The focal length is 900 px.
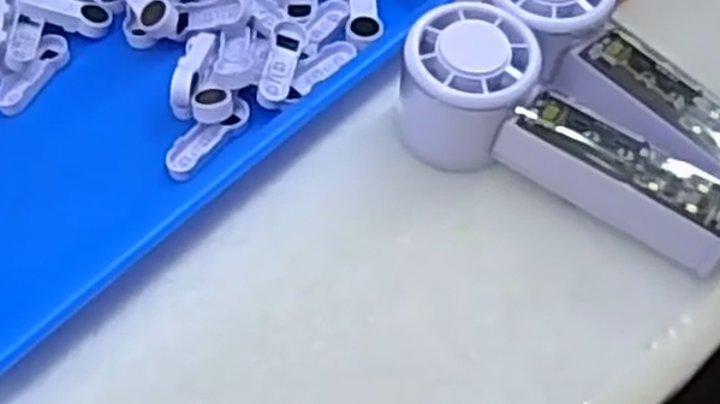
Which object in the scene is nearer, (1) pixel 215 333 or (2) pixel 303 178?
(1) pixel 215 333

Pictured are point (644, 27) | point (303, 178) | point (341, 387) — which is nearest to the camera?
point (341, 387)

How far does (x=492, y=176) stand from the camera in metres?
0.427

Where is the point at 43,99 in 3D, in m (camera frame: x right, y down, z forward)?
(-0.163, -0.052, 0.443)

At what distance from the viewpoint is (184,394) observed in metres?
0.364

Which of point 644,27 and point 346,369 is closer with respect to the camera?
point 346,369

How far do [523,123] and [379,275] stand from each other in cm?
9.0

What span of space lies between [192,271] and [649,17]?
0.898 ft

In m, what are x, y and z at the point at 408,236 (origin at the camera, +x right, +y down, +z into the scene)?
(0.020, 0.015, 0.409)

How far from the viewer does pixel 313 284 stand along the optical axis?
394mm

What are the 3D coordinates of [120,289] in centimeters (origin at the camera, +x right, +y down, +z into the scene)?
(-10.5, 3.8, 38.8)

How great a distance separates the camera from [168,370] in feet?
1.213

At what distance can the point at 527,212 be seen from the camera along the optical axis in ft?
1.367

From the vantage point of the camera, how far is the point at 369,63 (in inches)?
16.90

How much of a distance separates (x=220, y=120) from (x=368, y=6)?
0.106 meters

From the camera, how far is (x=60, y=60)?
450mm

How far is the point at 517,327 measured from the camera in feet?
1.263

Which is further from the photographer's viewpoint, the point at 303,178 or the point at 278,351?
the point at 303,178

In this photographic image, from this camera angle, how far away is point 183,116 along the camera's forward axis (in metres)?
0.433

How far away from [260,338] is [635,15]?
264mm

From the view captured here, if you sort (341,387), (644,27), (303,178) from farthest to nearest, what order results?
(644,27), (303,178), (341,387)

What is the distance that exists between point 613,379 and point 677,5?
0.221 m

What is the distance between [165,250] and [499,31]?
177 mm
